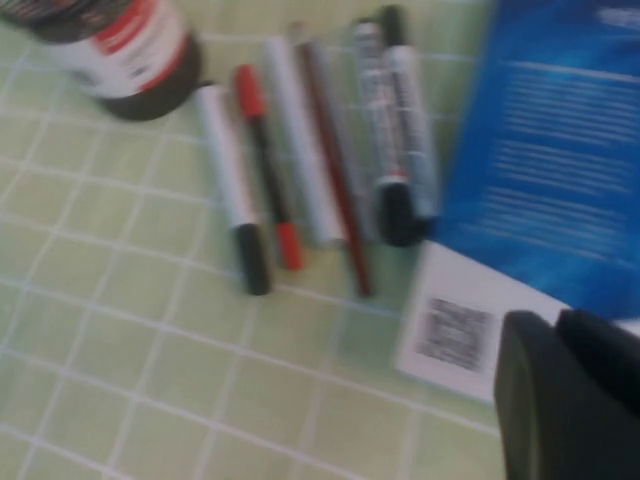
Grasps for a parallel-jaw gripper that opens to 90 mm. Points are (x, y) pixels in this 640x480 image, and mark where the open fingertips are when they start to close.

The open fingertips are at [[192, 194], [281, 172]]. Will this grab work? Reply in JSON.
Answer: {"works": true}

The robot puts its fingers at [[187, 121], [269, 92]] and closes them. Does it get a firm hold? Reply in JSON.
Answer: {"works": false, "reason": "off_balance"}

